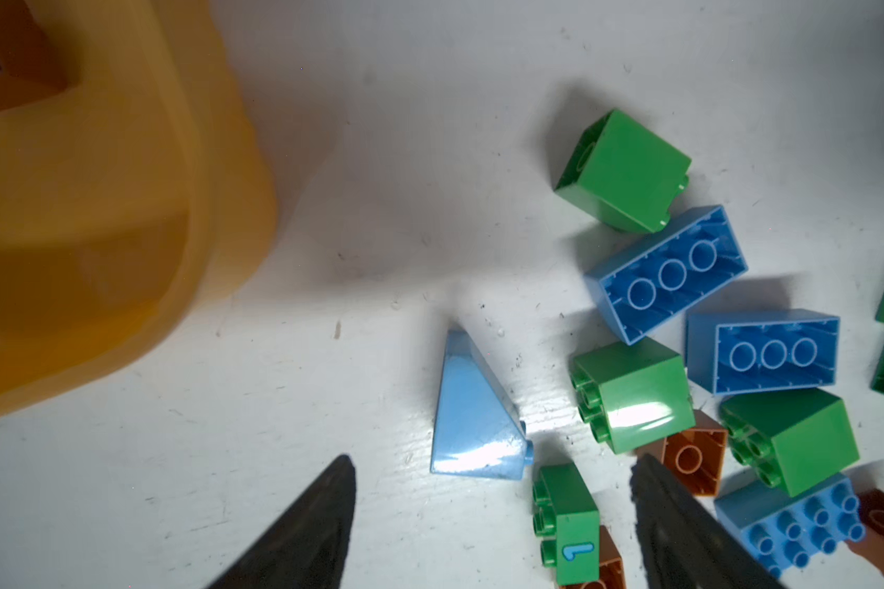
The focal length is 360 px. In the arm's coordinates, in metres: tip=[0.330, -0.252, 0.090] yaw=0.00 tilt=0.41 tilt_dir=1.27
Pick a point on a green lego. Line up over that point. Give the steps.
Green lego: at (625, 178)
Spot straight below the gripper: (473, 396)
Gap right in the image ≈ 0.061 m
Gap up in the image ≈ 0.080 m
Image right, in the arm's axes = (cos(yaw), sin(yaw)) = (cos(0.00), sin(0.00)) = (1.000, 0.000)
Image up, in the arm's axes = (-sin(yaw), cos(yaw)) = (0.000, 1.000)
Move = gap right × image right + gap up × image up = 0.061 × (1.000, 0.000) + 0.080 × (0.000, 1.000) = (0.061, 0.080) m
Goal = tip + move = (0.330, -0.252) + (0.061, 0.080) = (0.391, -0.172) m
Length of the move = √(0.061² + 0.080²) = 0.101 m
Lined up to begin with (within 0.02 m)? 0.101 ≥ 0.02, so no
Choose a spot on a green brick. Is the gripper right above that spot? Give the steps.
Green brick: at (628, 381)
Spot straight below the gripper: (473, 396)
Gap right in the image ≈ 0.066 m
Gap up in the image ≈ 0.002 m
Image right, in the arm's axes = (cos(yaw), sin(yaw)) = (cos(0.00), sin(0.00)) = (1.000, 0.000)
Image up, in the arm's axes = (-sin(yaw), cos(yaw)) = (0.000, 1.000)
Move = gap right × image right + gap up × image up = 0.066 × (1.000, 0.000) + 0.002 × (0.000, 1.000) = (0.066, 0.002) m
Goal = tip + move = (0.330, -0.252) + (0.066, 0.002) = (0.396, -0.250) m
Length of the move = √(0.066² + 0.002²) = 0.066 m
Lined up (within 0.02 m)? 0.066 ≥ 0.02, so no
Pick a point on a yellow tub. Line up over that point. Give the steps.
Yellow tub: at (135, 209)
Spot straight below the gripper: (473, 396)
Gap right in the image ≈ -0.137 m
Gap up in the image ≈ 0.071 m
Image right, in the arm's axes = (cos(yaw), sin(yaw)) = (cos(0.00), sin(0.00)) = (1.000, 0.000)
Image up, in the arm's axes = (-sin(yaw), cos(yaw)) = (0.000, 1.000)
Move = gap right × image right + gap up × image up = -0.137 × (1.000, 0.000) + 0.071 × (0.000, 1.000) = (-0.137, 0.071) m
Goal = tip + move = (0.330, -0.252) + (-0.137, 0.071) = (0.193, -0.181) m
Length of the move = √((-0.137)² + 0.071²) = 0.154 m
Lined up to begin with (within 0.02 m)? 0.154 ≥ 0.02, so no
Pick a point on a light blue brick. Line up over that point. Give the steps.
Light blue brick: at (768, 351)
Spot straight below the gripper: (473, 396)
Gap right in the image ≈ 0.146 m
Gap up in the image ≈ 0.007 m
Image right, in the arm's axes = (cos(yaw), sin(yaw)) = (cos(0.00), sin(0.00)) = (1.000, 0.000)
Image up, in the arm's axes = (-sin(yaw), cos(yaw)) = (0.000, 1.000)
Move = gap right × image right + gap up × image up = 0.146 × (1.000, 0.000) + 0.007 × (0.000, 1.000) = (0.146, 0.007) m
Goal = tip + move = (0.330, -0.252) + (0.146, 0.007) = (0.476, -0.245) m
Length of the move = √(0.146² + 0.007²) = 0.146 m
Lined up to begin with (within 0.02 m)? 0.146 ≥ 0.02, so no
